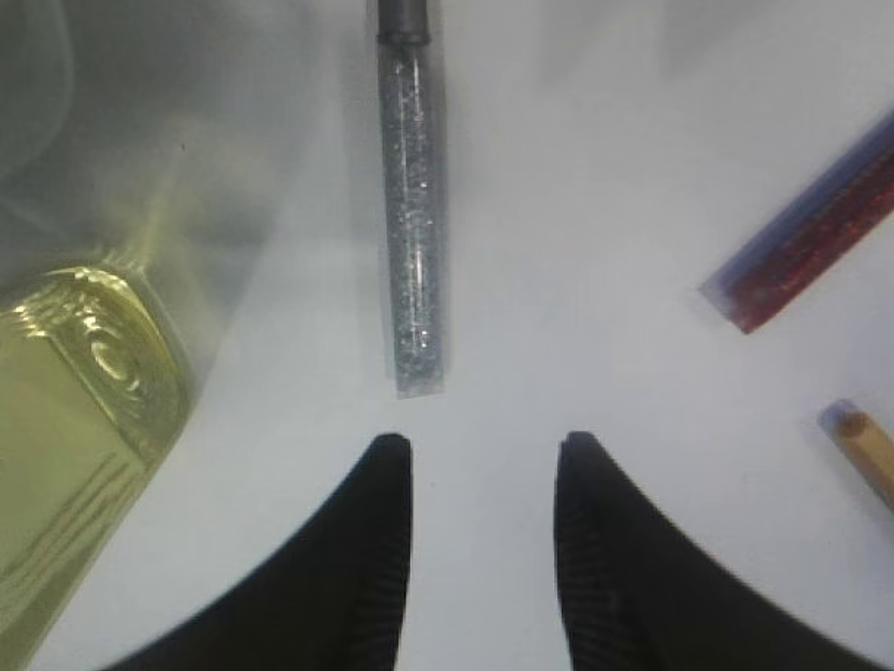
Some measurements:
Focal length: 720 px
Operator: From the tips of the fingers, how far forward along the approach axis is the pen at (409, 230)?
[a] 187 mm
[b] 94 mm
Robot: b
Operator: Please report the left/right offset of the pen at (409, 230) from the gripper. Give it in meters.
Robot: Left by 0.020 m.
